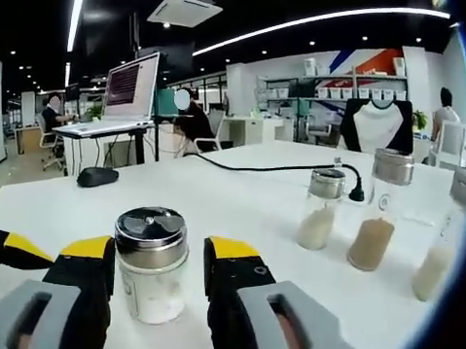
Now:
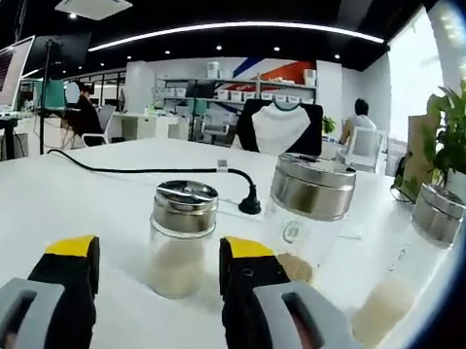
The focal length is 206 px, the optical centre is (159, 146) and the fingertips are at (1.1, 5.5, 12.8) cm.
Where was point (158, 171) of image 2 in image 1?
[289, 168]
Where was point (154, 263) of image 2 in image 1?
[303, 226]
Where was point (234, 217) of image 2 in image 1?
[348, 204]
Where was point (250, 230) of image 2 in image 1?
[357, 213]
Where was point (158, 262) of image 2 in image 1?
[306, 225]
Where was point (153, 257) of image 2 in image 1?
[303, 222]
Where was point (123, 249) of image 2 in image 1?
[277, 223]
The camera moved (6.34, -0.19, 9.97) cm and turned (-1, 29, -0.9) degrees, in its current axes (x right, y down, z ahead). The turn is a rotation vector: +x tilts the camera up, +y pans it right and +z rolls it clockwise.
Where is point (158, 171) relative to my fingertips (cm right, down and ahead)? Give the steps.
Same point in image 1: (289, 168)
Lens distortion: too large to triangulate
Depth by eye ~ 37.1 cm
Right of the camera = (x - centre x) * depth / focal length = (158 - 159) * 37.1 / 206 = -0.2 cm
Down from the camera = (y - centre y) * depth / focal length = (171 - 146) * 37.1 / 206 = 4.5 cm
From the fingertips = (right, down, depth) - fingertips = (-0.2, 4.5, 37.1) - (1.1, 5.5, 12.8) = (-1.3, -1.0, 24.3) cm
Between the fingers? no
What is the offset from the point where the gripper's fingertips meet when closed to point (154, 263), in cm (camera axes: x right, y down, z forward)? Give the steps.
Same point in image 1: (303, 226)
Lens distortion: too large to triangulate
Depth by eye ~ 13.8 cm
Right of the camera ~ -0.4 cm
Down from the camera ~ 8.9 cm
From the fingertips = (right, down, depth) - fingertips = (-0.4, 8.9, 13.8) - (1.1, 5.5, 12.8) = (-1.5, 3.4, 1.0) cm
Between the fingers? no
